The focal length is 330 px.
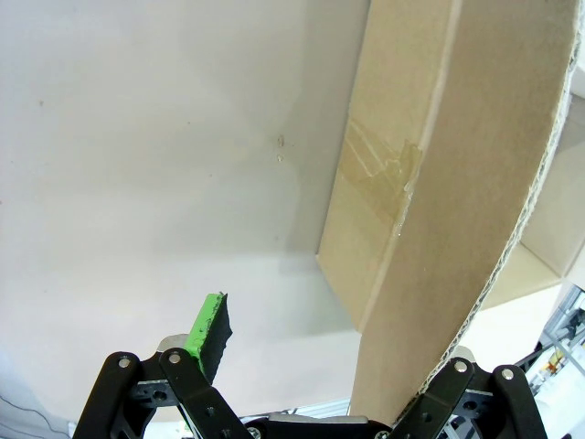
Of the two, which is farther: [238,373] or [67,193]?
[238,373]

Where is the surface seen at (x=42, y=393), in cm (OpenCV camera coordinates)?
(-35.0, 23.5, 32.1)

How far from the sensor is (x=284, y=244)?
310mm

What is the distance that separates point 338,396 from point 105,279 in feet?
1.348

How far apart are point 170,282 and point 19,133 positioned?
190 mm

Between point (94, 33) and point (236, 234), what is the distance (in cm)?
20.3

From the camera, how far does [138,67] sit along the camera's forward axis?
0.646 ft

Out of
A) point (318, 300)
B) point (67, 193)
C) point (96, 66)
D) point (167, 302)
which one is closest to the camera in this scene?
point (96, 66)

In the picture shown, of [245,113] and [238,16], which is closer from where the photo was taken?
[238,16]

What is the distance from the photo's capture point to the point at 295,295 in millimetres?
348

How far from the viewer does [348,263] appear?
0.250 metres

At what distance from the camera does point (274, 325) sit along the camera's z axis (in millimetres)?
361

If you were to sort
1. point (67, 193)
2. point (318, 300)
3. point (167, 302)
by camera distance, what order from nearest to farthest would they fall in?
point (67, 193), point (167, 302), point (318, 300)

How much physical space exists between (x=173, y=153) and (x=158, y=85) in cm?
5.3

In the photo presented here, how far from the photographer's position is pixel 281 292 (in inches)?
13.32

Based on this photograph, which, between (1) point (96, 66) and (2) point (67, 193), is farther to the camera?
(2) point (67, 193)

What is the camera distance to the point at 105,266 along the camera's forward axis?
0.870ft

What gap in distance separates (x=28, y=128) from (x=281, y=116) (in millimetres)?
201

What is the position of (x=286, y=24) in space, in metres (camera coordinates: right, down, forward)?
(-0.005, -0.146, 0.211)

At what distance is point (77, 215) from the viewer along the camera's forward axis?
235 mm

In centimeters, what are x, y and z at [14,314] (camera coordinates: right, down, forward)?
(-29.9, 9.6, 25.4)

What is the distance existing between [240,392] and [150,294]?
21.4 cm

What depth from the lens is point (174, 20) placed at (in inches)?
7.39
